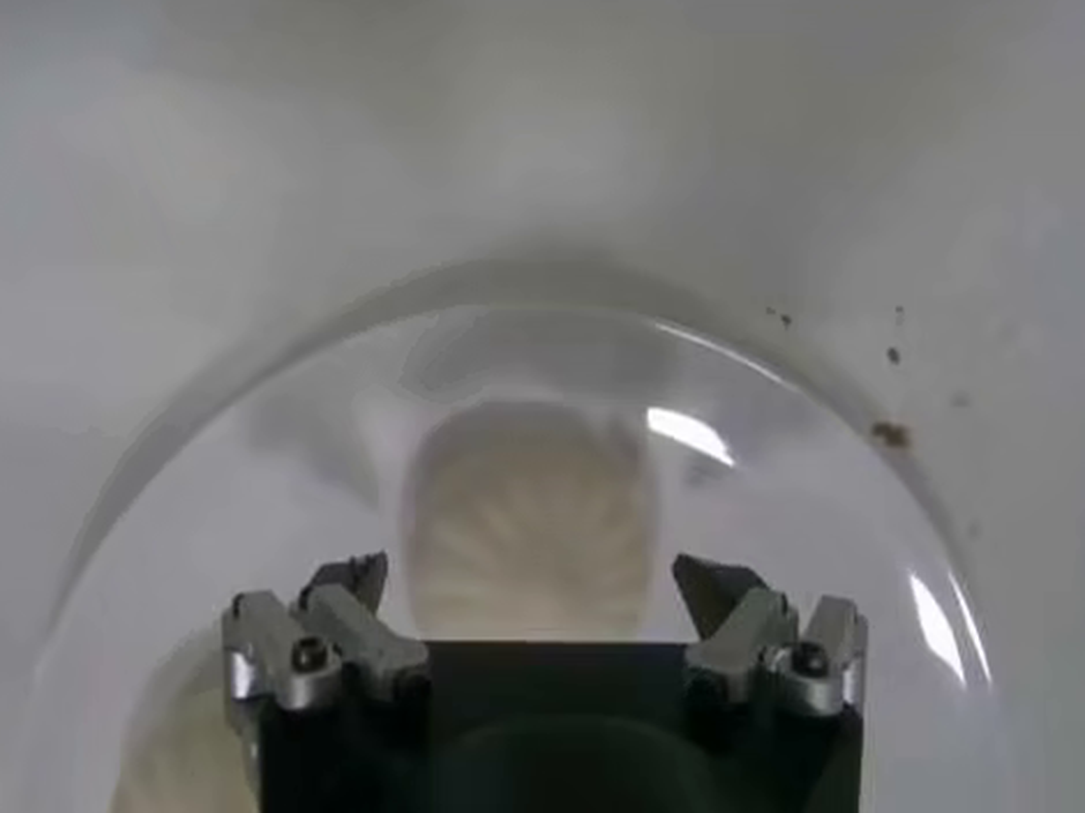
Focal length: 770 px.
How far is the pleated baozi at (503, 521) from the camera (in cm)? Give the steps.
Actual span ≈ 8.7 cm
Edges: (405, 521), (656, 521)
Apparent span = 656 - 405 = 251 px
Distance from the camera = focal length × actual span / apparent span = 770 × 8.7 / 251 = 26.7 cm
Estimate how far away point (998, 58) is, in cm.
30.2
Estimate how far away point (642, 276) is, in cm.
28.1
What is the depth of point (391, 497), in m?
0.256
